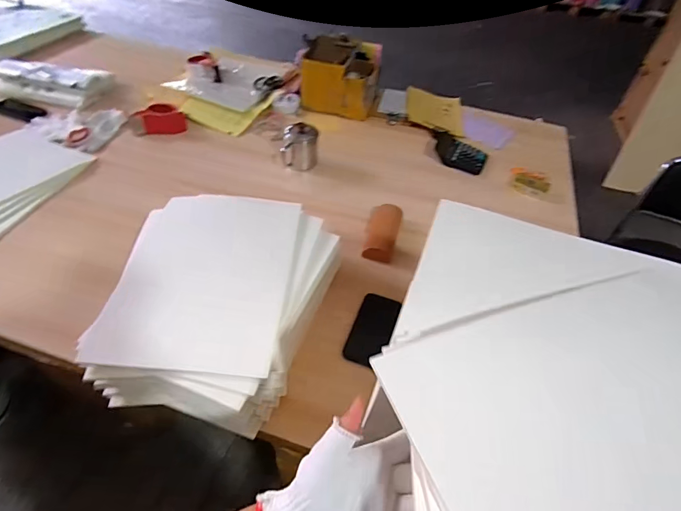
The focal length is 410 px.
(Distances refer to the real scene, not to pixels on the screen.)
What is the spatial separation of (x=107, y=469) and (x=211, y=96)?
1290 mm

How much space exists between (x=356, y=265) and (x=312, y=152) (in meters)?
0.386

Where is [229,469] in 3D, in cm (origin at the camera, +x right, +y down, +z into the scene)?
(-39.0, 75.0, 145.1)

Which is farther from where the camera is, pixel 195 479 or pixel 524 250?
pixel 195 479

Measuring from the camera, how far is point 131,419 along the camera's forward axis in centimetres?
147.0

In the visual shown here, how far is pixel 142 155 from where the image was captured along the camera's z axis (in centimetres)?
113.0

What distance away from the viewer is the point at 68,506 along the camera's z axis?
133.3 centimetres

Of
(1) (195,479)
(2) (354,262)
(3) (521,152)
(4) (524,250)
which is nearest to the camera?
(4) (524,250)

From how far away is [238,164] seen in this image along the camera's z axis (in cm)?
117.6

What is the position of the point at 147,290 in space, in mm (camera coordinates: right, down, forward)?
(-309, 57, 666)

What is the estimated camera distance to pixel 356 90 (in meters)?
1.259

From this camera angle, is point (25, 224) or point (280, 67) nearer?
point (25, 224)

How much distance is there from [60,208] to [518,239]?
993 mm

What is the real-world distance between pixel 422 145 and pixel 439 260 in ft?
2.648

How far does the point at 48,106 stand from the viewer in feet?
4.165

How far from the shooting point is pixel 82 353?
0.582 meters

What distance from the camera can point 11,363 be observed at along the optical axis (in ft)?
4.698

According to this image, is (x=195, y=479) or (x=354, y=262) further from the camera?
(x=195, y=479)

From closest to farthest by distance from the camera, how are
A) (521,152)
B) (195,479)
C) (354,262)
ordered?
(354,262)
(521,152)
(195,479)

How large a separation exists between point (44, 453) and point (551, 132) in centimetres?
203.8

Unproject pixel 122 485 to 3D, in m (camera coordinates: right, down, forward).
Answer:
(-0.723, 0.764, 1.377)

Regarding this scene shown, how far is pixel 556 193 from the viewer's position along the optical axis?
110.4cm

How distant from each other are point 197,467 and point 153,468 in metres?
0.143
